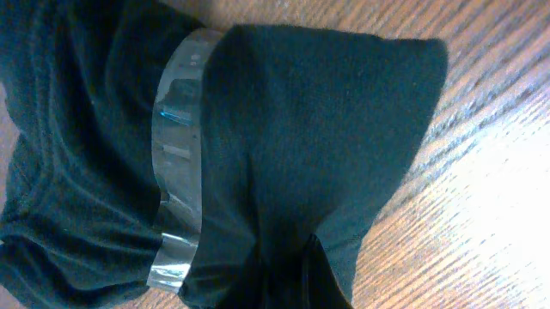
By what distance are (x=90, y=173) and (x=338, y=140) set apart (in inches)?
4.33

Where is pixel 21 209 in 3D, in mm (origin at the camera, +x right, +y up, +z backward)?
(-135, -30, -149)

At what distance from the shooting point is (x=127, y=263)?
136mm

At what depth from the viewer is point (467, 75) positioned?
95 millimetres

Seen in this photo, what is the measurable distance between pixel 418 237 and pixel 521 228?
34 mm

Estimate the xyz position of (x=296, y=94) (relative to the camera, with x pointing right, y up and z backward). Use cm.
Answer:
(0.9, 2.1, -10.2)

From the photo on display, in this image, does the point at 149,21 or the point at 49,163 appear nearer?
the point at 149,21

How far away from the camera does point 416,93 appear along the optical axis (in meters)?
0.10

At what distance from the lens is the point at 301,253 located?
85 mm

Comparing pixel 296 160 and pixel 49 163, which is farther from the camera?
pixel 49 163

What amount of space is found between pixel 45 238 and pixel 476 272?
200 millimetres

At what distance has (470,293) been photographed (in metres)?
0.10

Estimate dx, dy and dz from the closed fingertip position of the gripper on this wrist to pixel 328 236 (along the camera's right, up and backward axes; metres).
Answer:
(0.022, 0.002, -0.014)

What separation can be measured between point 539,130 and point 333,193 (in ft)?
0.23

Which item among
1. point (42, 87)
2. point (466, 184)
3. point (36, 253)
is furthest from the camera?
point (36, 253)

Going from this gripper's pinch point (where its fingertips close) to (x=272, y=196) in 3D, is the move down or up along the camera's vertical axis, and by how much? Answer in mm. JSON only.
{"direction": "up", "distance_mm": 18}

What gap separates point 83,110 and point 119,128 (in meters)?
0.02

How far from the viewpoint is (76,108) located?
0.12m

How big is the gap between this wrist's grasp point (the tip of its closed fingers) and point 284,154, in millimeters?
36

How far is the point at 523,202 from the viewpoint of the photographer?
0.10 m

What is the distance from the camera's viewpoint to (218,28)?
11.4 centimetres

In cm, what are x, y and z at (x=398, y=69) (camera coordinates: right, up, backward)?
(4.4, 3.0, -9.7)

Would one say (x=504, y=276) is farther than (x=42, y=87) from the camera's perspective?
No

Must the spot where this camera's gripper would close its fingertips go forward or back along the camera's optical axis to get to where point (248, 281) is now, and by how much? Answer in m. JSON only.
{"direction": "back", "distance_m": 0.028}

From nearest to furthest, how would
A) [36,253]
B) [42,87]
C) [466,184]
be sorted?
1. [466,184]
2. [42,87]
3. [36,253]

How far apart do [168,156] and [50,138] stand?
0.07m

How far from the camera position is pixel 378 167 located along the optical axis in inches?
4.07
